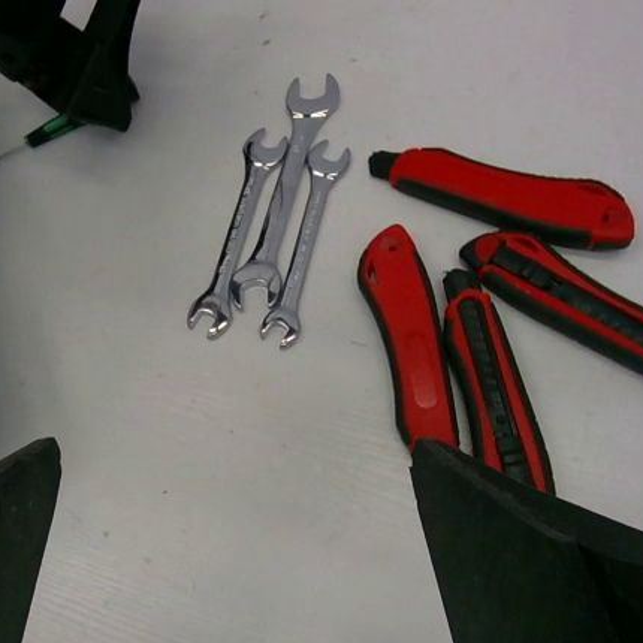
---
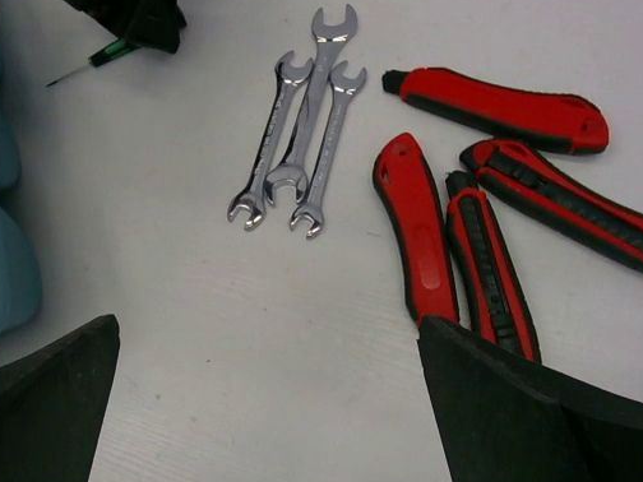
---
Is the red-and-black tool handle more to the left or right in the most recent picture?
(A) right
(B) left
(A)

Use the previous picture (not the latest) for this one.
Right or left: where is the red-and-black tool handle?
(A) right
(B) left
(A)

